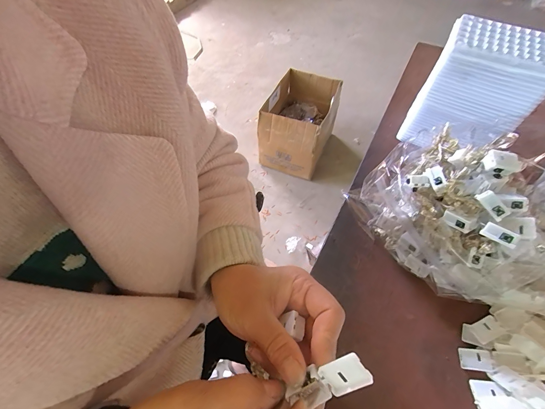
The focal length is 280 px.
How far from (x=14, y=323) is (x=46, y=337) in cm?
1.8

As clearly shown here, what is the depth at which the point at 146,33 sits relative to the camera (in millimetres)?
204

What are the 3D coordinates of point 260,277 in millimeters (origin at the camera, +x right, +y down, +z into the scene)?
(-10, 61, 231)

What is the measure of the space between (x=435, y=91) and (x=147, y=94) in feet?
1.28

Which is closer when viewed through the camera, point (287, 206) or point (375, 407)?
point (375, 407)

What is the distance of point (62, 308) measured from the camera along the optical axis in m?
0.17

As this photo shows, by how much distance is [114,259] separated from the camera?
0.20 m

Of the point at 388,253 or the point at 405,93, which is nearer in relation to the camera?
the point at 388,253

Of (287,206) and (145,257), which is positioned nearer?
(145,257)

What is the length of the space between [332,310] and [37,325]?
175mm

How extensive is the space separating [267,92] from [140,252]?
166.3cm

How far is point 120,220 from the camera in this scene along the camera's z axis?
197 mm

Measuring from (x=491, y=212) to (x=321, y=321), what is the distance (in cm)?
19.1

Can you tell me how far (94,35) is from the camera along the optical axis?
0.19 m

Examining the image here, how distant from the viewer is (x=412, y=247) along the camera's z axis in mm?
325

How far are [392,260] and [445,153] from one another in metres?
0.14

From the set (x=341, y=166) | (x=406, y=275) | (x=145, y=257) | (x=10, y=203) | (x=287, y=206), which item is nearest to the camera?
(x=10, y=203)

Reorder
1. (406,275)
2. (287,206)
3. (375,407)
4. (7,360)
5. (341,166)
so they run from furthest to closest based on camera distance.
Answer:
(341,166), (287,206), (406,275), (375,407), (7,360)

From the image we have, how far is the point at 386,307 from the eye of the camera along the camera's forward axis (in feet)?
1.10

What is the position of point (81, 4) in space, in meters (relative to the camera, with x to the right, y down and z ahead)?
(-0.123, -0.129, 0.180)

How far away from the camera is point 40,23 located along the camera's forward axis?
166 millimetres

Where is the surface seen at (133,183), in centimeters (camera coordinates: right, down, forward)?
(-10.4, -1.6, 20.8)

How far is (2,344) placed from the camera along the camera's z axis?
0.14 meters
